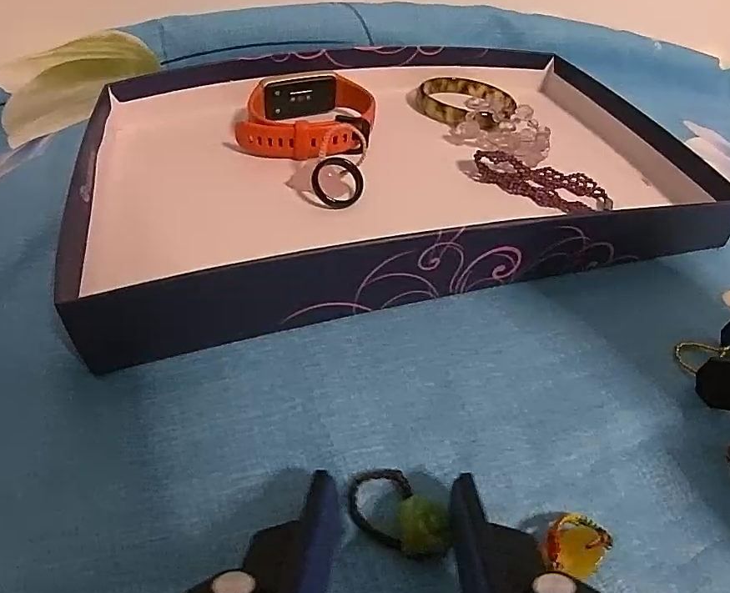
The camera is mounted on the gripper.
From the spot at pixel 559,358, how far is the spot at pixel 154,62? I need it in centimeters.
Roughly 31.5 centimeters.
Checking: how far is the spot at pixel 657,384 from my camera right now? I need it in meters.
Around 0.156 meters.
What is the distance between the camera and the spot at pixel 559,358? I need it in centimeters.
That's 16.1 centimeters.
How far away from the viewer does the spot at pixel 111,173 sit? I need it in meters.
Looks like 0.222 meters.
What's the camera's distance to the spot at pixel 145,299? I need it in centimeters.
Close to 13.4 centimeters.
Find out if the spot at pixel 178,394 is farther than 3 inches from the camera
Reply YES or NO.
YES.
